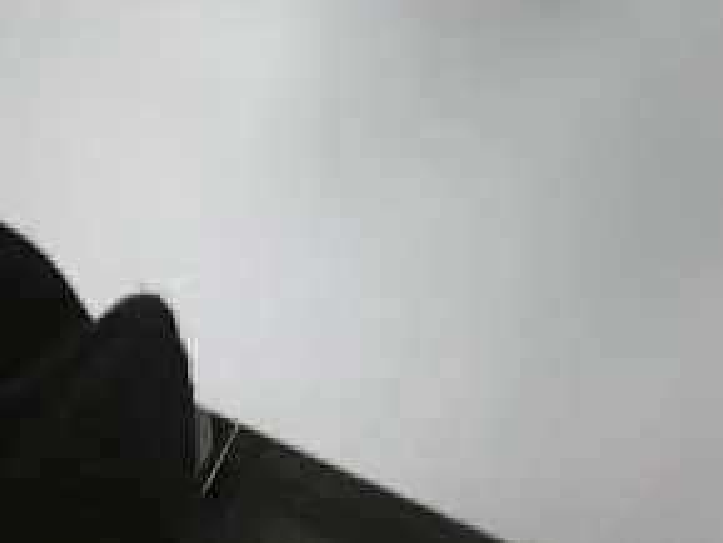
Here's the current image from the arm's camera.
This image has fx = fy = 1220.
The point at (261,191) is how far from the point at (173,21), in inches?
around 2.2 inches

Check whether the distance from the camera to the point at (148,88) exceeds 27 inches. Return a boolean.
false

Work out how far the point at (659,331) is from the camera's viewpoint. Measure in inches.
around 14.9 inches

